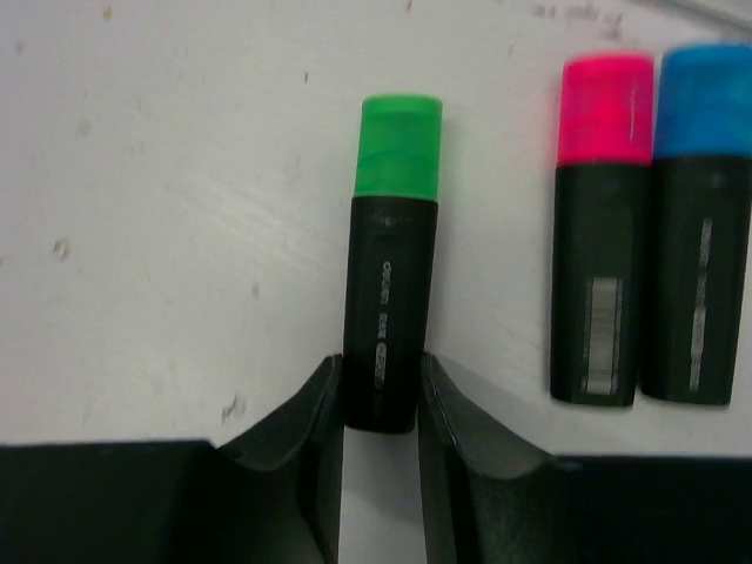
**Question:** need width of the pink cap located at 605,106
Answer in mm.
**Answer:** 26 mm

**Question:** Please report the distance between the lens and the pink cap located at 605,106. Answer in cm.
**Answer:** 13.4 cm

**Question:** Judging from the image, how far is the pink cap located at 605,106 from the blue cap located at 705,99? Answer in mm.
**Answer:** 28 mm

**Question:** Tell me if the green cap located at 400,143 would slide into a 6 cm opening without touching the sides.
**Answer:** yes

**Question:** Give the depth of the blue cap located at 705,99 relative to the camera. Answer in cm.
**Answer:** 13.1 cm

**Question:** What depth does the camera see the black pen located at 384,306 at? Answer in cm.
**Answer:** 13.6 cm

